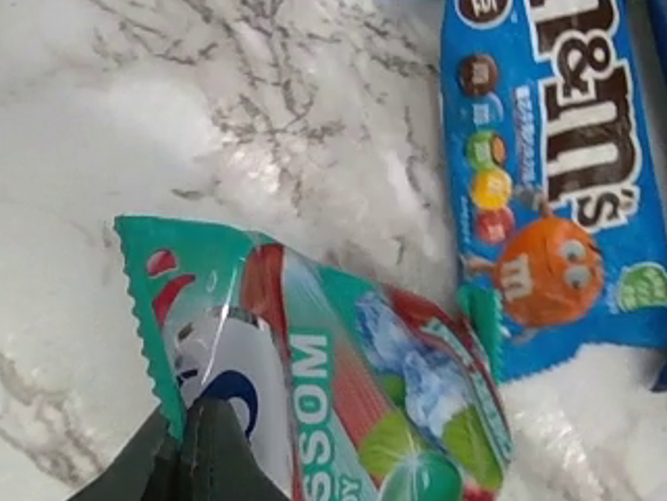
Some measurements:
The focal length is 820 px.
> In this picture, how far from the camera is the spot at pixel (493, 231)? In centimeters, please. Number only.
23.0
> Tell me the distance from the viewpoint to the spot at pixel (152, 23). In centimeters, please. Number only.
23.9
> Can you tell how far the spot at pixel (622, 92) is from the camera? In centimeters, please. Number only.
22.5
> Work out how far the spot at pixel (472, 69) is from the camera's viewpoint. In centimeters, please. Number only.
21.9
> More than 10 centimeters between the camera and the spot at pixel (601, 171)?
yep
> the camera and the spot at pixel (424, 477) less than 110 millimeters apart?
nope
